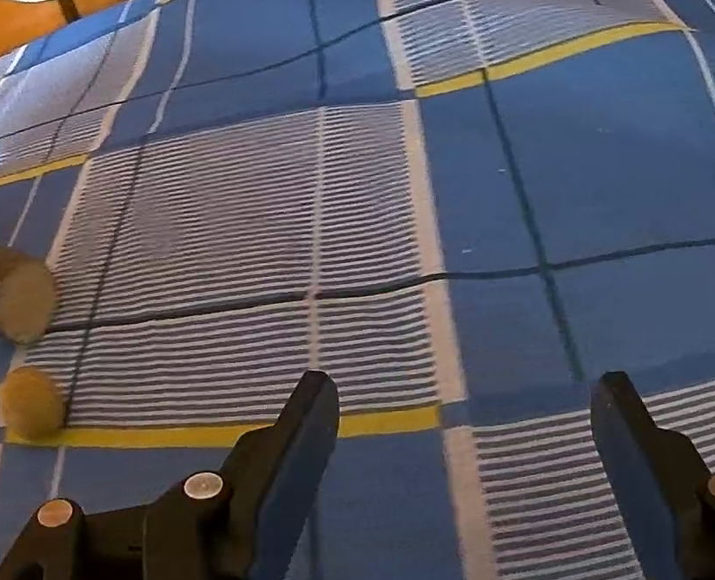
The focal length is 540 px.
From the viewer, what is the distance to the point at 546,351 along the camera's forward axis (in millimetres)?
151

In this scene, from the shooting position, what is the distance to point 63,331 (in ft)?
0.647

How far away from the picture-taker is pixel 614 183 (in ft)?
0.600

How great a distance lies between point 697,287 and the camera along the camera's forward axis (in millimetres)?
150

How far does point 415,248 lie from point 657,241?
86mm

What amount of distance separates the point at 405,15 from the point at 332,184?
10.4 centimetres

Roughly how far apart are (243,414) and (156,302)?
63 mm

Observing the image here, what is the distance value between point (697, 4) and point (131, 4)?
0.422 metres

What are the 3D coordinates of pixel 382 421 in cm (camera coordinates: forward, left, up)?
(14.9, -0.6, -3.7)

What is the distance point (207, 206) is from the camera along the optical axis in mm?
221

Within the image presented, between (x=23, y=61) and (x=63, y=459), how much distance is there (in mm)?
395

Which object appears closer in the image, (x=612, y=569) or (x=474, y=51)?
(x=612, y=569)

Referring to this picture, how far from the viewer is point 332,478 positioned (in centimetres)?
14.2

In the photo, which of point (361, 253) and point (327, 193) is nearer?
point (361, 253)

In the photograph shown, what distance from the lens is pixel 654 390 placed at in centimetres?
13.5

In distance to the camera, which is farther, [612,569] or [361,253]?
[361,253]

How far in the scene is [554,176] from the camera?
191 millimetres

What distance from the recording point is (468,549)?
0.401ft

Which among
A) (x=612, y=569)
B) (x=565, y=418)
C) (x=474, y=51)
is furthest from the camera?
(x=474, y=51)

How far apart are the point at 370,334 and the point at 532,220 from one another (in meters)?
0.071

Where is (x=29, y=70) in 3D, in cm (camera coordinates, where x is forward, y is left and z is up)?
(36.6, 29.1, 17.2)

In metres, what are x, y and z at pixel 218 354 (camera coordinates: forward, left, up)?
(0.175, 0.047, -0.022)

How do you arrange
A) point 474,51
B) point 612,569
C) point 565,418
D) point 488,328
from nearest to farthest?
point 612,569 → point 565,418 → point 488,328 → point 474,51
